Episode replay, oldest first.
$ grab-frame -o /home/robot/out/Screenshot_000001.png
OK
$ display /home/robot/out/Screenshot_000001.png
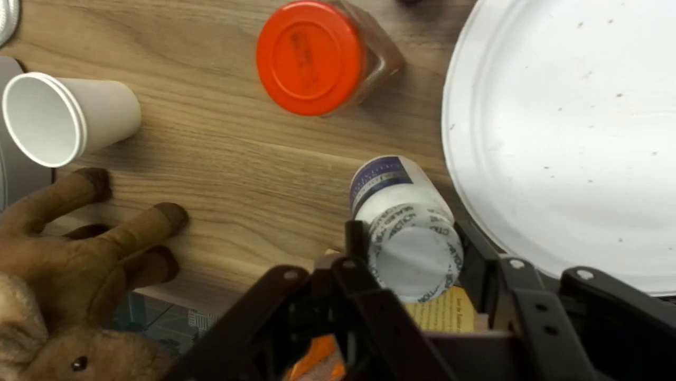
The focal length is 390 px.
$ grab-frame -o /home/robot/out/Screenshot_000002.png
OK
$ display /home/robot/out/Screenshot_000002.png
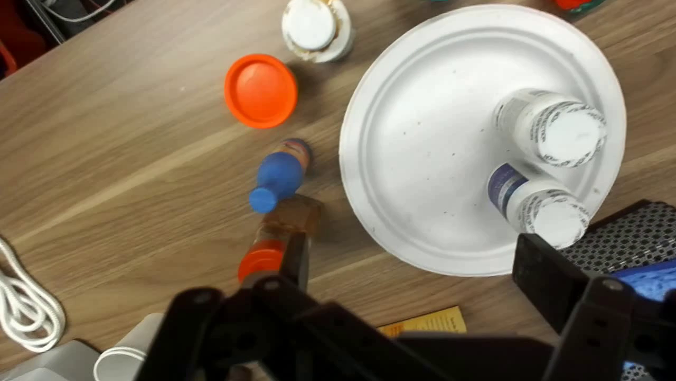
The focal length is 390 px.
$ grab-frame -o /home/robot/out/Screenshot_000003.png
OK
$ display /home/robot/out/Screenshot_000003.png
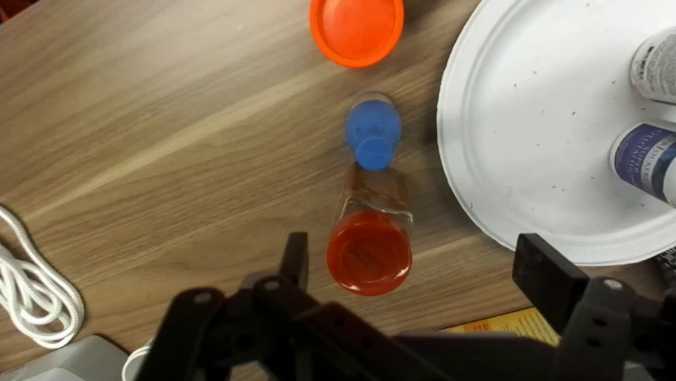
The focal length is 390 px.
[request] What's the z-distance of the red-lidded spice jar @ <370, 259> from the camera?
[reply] 7.6 in, roughly.
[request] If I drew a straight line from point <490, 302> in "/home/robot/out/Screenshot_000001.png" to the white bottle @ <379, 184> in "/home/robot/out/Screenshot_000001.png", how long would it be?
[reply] Straight line: 2.7 in.
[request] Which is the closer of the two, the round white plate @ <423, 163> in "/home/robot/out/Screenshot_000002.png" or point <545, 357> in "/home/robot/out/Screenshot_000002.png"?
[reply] It's point <545, 357> in "/home/robot/out/Screenshot_000002.png".
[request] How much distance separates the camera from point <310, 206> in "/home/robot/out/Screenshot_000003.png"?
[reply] Point <310, 206> in "/home/robot/out/Screenshot_000003.png" sits about 12.0 in away.
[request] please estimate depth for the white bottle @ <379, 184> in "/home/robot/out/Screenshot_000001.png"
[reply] About 7.0 in from the camera.
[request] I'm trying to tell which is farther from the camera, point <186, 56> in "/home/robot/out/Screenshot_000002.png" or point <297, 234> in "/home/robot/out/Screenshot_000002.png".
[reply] Point <186, 56> in "/home/robot/out/Screenshot_000002.png", it's more distant.
